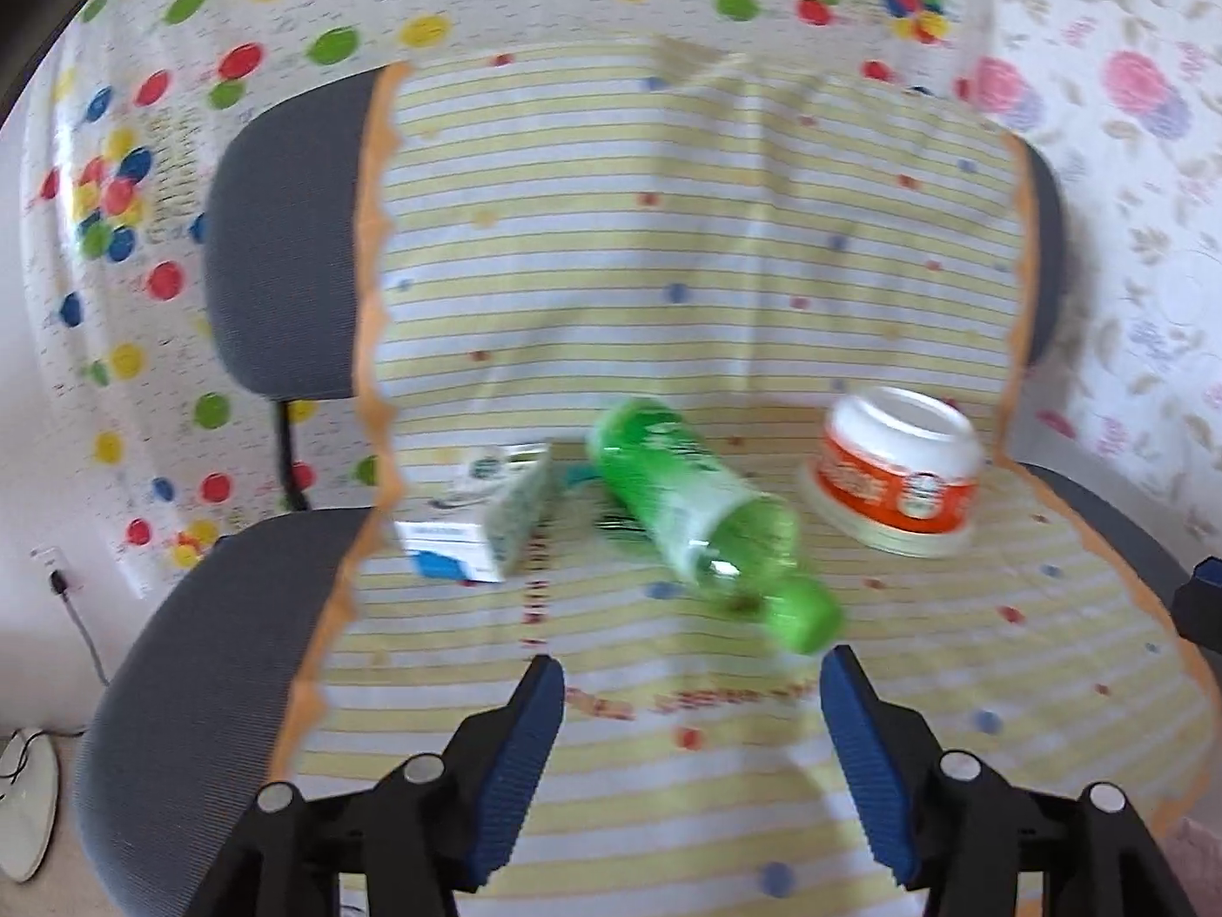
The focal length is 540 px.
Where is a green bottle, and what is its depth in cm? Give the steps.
Position in the image: (728, 537)
Opposite edges: (677, 575), (751, 487)
Apparent span = √((751 − 677)² + (575 − 487)²) = 115 px
Real span ≈ 5.8 cm
Distance from the camera = focal length × real span ÷ apparent span = 540 × 5.8 ÷ 115 = 27.2 cm
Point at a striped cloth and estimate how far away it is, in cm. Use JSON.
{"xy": [733, 239], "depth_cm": 33.9}
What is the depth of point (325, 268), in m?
0.290
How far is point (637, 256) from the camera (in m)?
0.326
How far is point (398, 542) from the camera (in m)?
0.333
